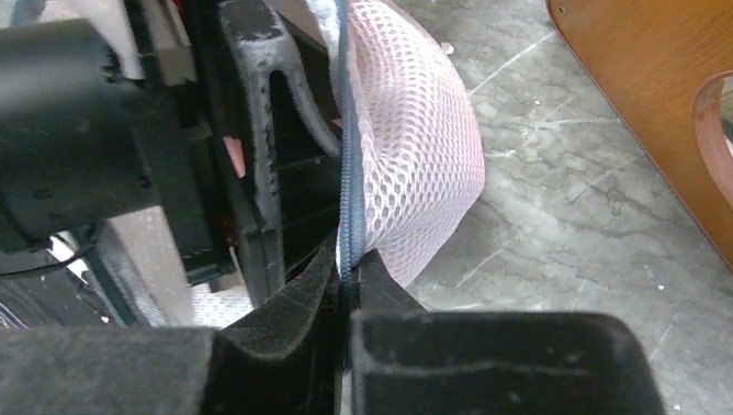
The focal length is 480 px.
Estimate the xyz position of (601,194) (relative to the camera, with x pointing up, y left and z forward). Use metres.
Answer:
(0.006, -0.117, 0.235)

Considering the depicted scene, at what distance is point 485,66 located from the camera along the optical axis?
0.249 metres

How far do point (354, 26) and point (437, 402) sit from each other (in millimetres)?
152

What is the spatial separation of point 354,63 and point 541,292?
158mm

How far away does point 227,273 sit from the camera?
152 millimetres

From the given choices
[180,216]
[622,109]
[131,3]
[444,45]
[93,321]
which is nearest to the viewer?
[131,3]

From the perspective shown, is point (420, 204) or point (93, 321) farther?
point (93, 321)

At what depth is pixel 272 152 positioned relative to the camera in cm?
11.8

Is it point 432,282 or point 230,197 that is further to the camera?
point 432,282

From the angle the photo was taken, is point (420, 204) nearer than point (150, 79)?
No

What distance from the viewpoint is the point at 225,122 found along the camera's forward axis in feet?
0.405

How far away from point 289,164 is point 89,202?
54 mm

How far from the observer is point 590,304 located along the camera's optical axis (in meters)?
0.235

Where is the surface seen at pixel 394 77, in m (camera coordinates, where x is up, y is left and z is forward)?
(0.044, -0.009, 0.158)

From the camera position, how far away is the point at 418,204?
0.473 feet

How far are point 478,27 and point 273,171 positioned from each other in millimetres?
176

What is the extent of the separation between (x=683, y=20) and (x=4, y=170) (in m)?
0.193

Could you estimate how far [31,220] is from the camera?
122mm

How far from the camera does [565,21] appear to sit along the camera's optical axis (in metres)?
0.224

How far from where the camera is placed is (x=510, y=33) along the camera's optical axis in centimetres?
24.6

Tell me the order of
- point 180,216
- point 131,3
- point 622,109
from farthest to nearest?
point 622,109 → point 180,216 → point 131,3

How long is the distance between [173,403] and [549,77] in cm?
24.9

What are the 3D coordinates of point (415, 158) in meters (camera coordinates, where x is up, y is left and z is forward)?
(0.015, -0.015, 0.145)
